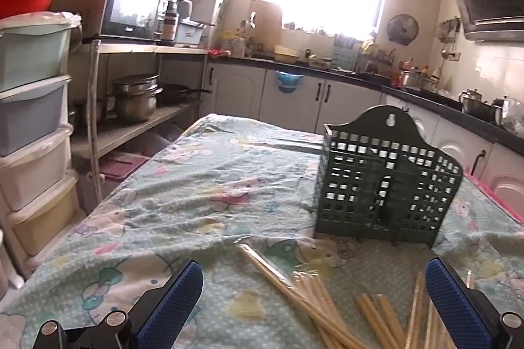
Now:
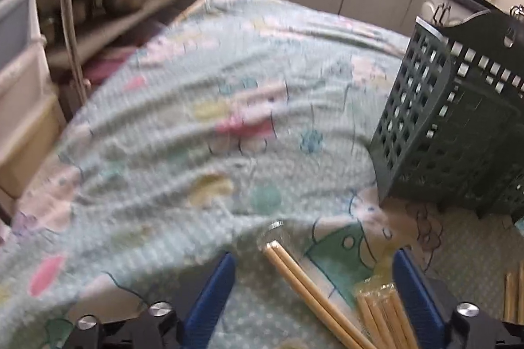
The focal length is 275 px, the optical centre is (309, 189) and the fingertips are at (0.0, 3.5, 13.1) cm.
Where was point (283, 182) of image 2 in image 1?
[253, 224]
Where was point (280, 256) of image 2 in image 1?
[248, 250]
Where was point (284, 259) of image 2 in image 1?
[250, 252]
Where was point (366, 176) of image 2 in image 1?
[305, 223]
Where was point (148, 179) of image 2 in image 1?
[173, 218]
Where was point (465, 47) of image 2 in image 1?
[359, 135]
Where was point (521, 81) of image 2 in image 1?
[409, 147]
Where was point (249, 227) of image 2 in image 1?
[231, 237]
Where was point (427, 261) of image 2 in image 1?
[343, 263]
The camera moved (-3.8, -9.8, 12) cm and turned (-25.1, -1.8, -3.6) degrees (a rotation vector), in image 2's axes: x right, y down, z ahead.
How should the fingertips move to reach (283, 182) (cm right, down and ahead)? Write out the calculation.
In image 1: (253, 224)
Lens distortion: small
Without the rotation = (253, 224) rotated by (25.1, 1.8, 3.6) degrees = (262, 97)
Shift in y = 97 - 182 = -85 px
Pixels from centre = 97 - 189 = -92 px
Depth = (focal length * move down - pixels from centre * move ahead) / shift = (275 * (-9.8) - (-92) * 12) / (-85) = (-2695 - (-1104)) / (-85) = -1591 / (-85) = 18.7 cm
Right of the camera = (x - centre x) * depth / focal length = (283 - 309) * 18.7 / 275 = -1.8 cm
Down from the camera = (y - centre y) * depth / focal length = (182 - 189) * 18.7 / 275 = -0.5 cm
From the fingertips = (right, down, depth) - fingertips = (-1.8, -0.5, 18.7) - (0.0, 3.5, 13.1) = (-1.8, -4.0, 5.6) cm
Is that point where the fingertips would close? no
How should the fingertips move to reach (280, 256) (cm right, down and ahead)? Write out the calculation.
In image 1: (248, 250)
Lens distortion: small
Without the rotation = (248, 250) rotated by (25.1, 1.8, 3.6) degrees = (257, 124)
Shift in y = 124 - 256 = -132 px
Pixels from centre = 124 - 189 = -65 px
Depth = (focal length * move down - pixels from centre * move ahead) / shift = (275 * (-9.8) - (-65) * 12) / (-132) = (-2695 - (-780)) / (-132) = -1915 / (-132) = 14.5 cm
Right of the camera = (x - centre x) * depth / focal length = (280 - 309) * 14.5 / 275 = -1.5 cm
Down from the camera = (y - centre y) * depth / focal length = (256 - 189) * 14.5 / 275 = 3.5 cm
From the fingertips = (right, down, depth) - fingertips = (-1.5, 3.5, 14.5) - (0.0, 3.5, 13.1) = (-1.5, 0.0, 1.4) cm
Is that point where the fingertips would close? maybe
